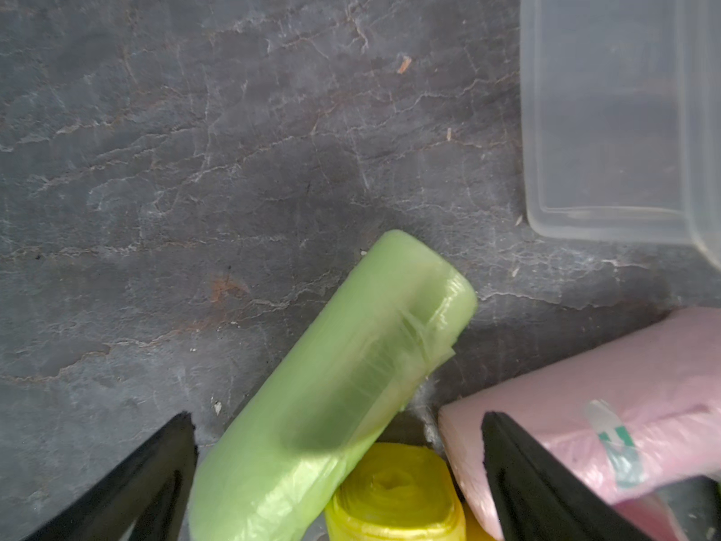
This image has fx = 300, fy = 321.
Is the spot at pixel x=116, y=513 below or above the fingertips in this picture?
Below.

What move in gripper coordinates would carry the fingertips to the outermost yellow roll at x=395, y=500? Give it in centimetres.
2.4 cm to the right, 4.8 cm down and 0.6 cm forward.

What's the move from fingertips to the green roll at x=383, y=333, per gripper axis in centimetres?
1.8 cm to the right, 1.6 cm up and 2.7 cm forward.

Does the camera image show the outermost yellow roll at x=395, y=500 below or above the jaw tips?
Below.

